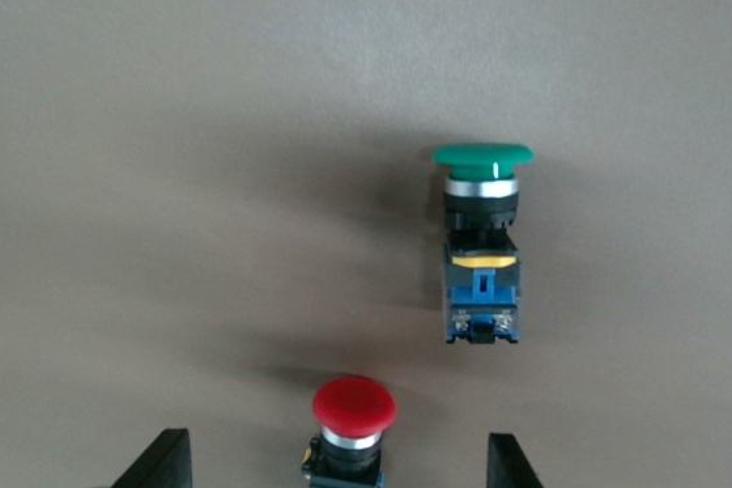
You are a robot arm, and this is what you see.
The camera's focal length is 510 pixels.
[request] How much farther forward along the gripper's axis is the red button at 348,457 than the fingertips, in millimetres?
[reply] 62 millimetres
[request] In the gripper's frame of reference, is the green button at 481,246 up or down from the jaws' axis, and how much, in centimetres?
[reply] Up: 6.1 centimetres
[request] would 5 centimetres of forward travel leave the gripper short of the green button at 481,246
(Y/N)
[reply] N
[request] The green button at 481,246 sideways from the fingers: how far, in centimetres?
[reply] Right: 5.1 centimetres
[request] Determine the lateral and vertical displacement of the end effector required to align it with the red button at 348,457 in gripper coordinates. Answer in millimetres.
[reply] Left: 2 millimetres, down: 37 millimetres
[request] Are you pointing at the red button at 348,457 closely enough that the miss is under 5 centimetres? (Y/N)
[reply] Y
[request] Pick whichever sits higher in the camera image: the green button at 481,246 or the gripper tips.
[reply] The green button at 481,246
